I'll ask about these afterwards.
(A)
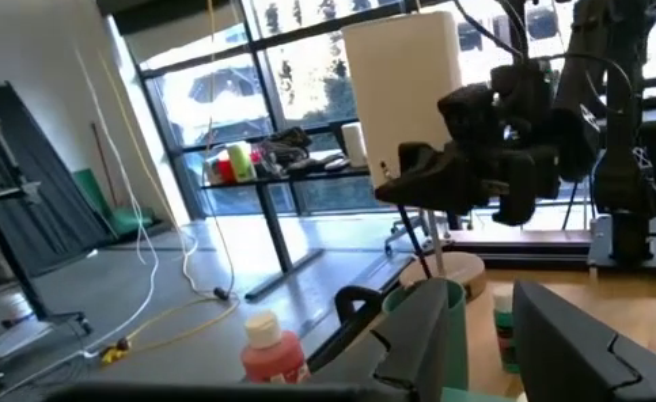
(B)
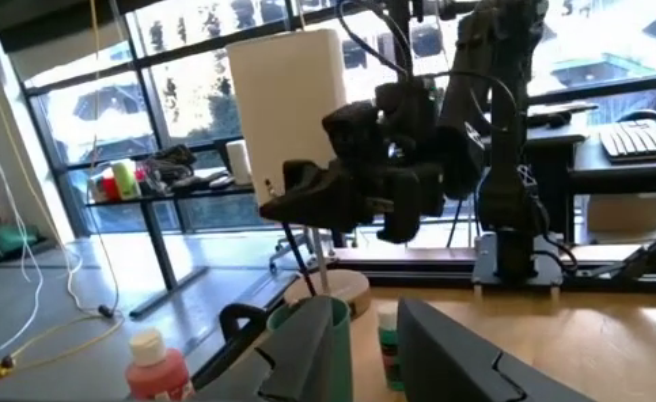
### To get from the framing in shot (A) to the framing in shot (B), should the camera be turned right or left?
right

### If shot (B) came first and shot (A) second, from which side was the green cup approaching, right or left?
left

